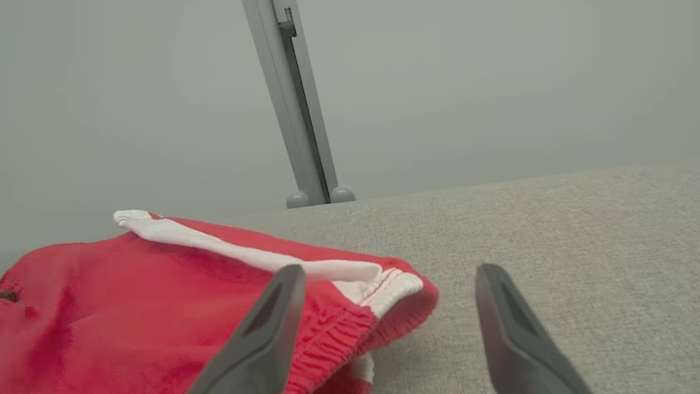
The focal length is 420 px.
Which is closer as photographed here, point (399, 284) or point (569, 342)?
point (399, 284)

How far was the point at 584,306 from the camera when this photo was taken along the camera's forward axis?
7.54 inches

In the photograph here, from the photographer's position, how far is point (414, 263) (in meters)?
0.250

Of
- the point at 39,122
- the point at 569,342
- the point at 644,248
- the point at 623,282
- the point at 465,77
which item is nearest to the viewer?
the point at 569,342

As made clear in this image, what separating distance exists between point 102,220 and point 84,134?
0.153m

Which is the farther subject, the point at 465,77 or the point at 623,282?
the point at 465,77

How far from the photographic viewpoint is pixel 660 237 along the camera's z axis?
9.18 inches

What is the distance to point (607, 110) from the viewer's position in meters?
0.604

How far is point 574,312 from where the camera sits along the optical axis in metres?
0.188

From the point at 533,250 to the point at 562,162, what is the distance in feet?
1.528

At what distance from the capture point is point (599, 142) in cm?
62.5

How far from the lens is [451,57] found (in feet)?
1.962

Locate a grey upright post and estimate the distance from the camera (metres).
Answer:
(289,65), 0.643 metres

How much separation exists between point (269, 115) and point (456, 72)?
282mm

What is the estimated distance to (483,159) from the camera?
656 mm

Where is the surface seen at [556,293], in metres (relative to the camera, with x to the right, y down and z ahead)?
(0.104, 0.049, 0.204)

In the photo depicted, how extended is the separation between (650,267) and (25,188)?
89.1 cm

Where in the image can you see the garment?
(116, 324)

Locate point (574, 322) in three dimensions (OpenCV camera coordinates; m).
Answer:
(0.103, 0.057, 0.183)
